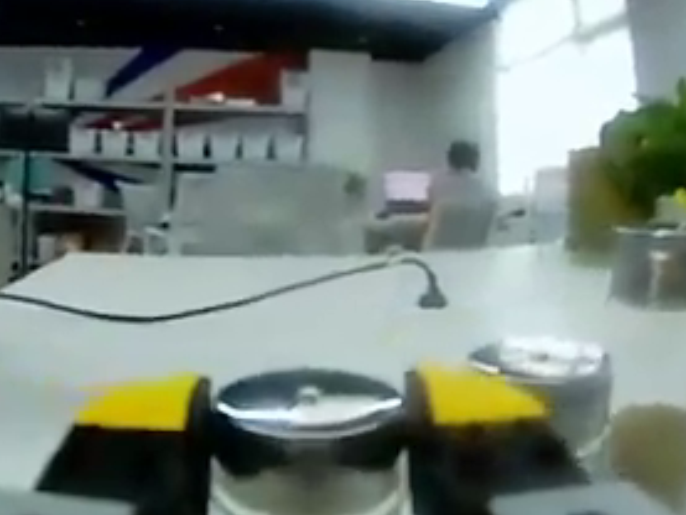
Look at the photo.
Question: Given the white table at column 55, row 389 and point column 679, row 432, return the one closer to the camera. Answer in a sentence.
Answer: Comparing how far the white table at column 55, row 389 and point column 679, row 432 are from the camera, the nearer is point column 679, row 432.

Question: Of point column 177, row 95 and point column 456, row 409, which is a longer way from the camera? Answer in a sentence.
Answer: Depth comparison of point column 177, row 95 and point column 456, row 409: the farther is point column 177, row 95.

Question: Now determine: point column 182, row 427 or point column 518, row 53, which is farther from the camera? Answer in a sentence.
Answer: Between point column 182, row 427 and point column 518, row 53, the more distant from the lens is point column 518, row 53.

Question: How far off is point column 563, row 102 from whoever took this picture? Answer in a sentence.
Answer: The range from the camera to point column 563, row 102 is 355.4 cm.

Question: Now find how far point column 518, row 53 is from point column 177, row 95. Answer in a sentence.
Answer: The actual distance between point column 177, row 95 and point column 518, row 53 is close to 337.9 cm.

